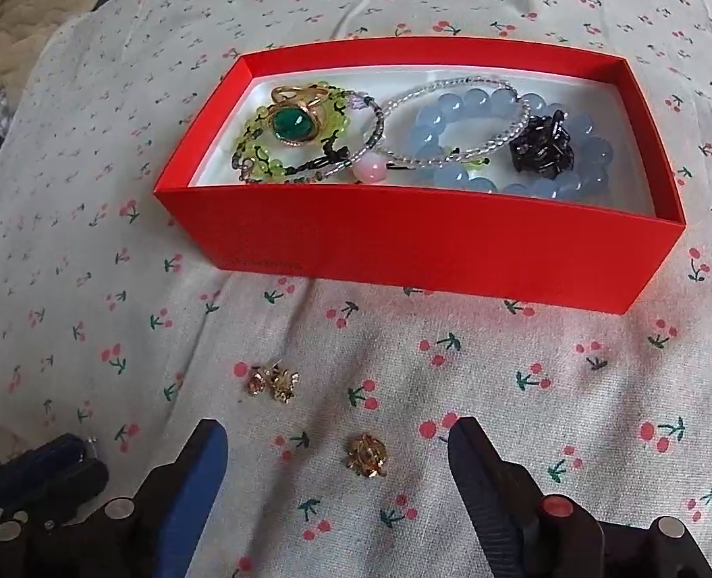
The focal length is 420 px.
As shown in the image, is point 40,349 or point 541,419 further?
point 40,349

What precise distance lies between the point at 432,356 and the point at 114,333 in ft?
0.491

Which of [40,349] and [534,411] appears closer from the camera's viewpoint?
[534,411]

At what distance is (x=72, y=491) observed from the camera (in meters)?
0.127

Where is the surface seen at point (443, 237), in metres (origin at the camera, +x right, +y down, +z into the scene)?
(0.027, -0.016, 0.126)

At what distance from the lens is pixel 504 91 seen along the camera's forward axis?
0.144 meters

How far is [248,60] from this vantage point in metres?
0.178

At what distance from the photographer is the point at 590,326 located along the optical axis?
135mm

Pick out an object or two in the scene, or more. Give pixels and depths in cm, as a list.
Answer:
- gold earring [368, 456]: 13.3 cm

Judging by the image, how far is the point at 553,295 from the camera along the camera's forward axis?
0.450 ft

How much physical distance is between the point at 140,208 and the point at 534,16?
0.927ft

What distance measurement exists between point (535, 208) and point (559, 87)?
0.082m

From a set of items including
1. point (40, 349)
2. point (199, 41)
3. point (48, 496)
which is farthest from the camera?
point (199, 41)

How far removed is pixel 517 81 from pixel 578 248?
8.3 cm

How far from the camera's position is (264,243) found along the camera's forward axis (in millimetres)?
155

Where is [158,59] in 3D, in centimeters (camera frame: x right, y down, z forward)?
(-17.4, -21.1, 30.4)

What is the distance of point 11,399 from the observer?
0.178 meters

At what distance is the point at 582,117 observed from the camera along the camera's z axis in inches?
5.16
